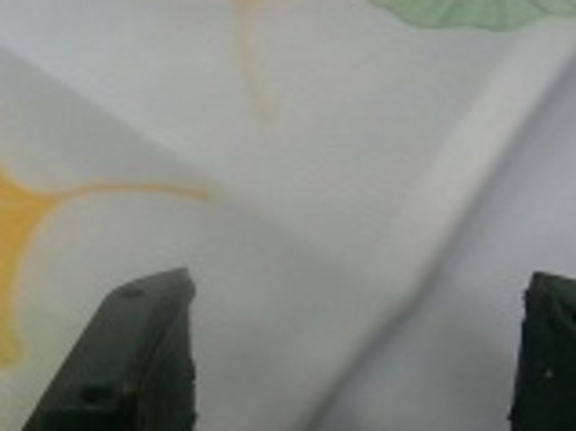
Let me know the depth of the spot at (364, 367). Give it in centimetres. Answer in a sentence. Along the camera's viewing axis, the spot at (364, 367) is 13.9 cm out.
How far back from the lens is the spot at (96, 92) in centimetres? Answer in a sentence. Along the camera's viewing axis, the spot at (96, 92) is 16.8 cm out.
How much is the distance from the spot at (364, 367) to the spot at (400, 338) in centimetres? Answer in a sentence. The straight-line distance between the spot at (364, 367) and the spot at (400, 338) is 0.9 cm.
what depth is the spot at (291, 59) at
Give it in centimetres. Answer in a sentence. The z-distance from the camera to the spot at (291, 59) is 16.8 cm.
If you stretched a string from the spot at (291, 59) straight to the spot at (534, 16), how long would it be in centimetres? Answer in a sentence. Taking depth into account, the spot at (291, 59) and the spot at (534, 16) are 5.0 cm apart.
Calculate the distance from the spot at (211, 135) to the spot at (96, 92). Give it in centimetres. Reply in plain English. Straight-line distance, the spot at (211, 135) to the spot at (96, 92): 2.8 cm.
